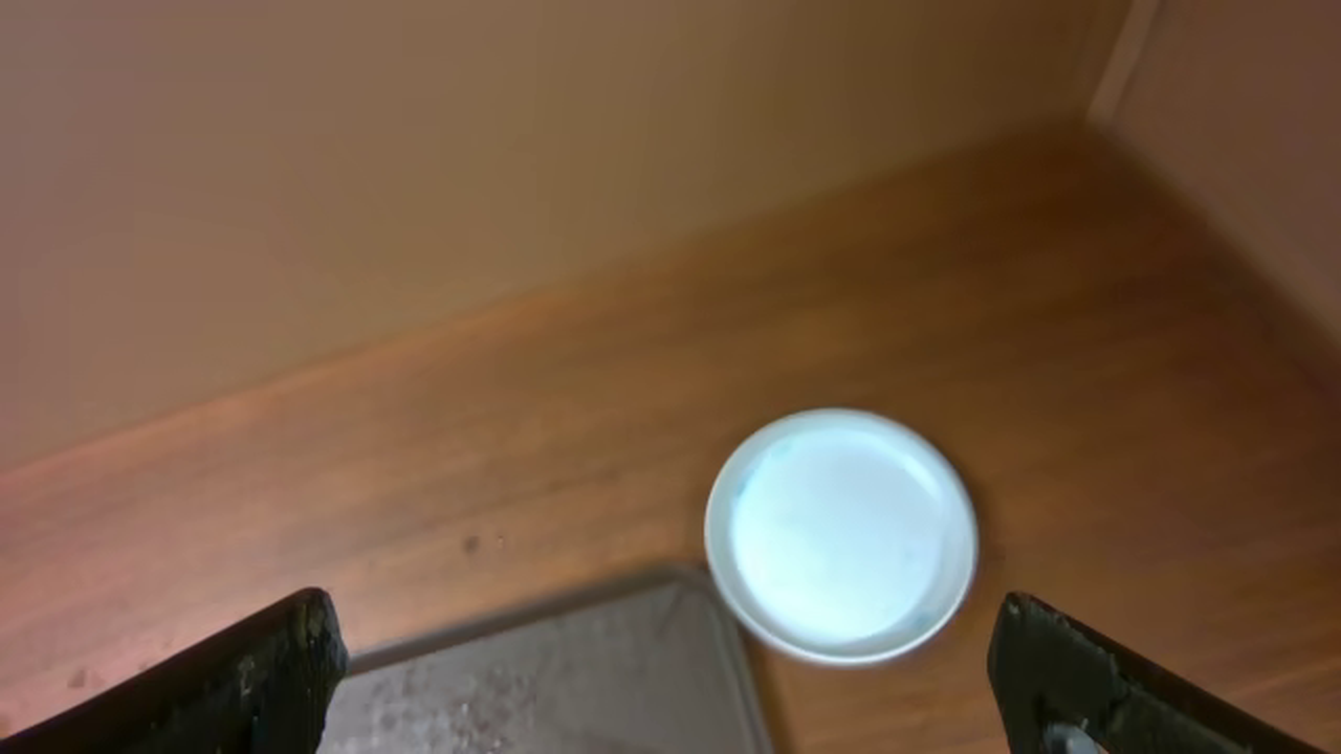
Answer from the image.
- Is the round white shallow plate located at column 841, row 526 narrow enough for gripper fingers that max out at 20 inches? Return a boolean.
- true
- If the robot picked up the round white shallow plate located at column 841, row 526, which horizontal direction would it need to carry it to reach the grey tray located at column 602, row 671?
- left
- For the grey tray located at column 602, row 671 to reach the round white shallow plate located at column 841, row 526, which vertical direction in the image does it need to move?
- up
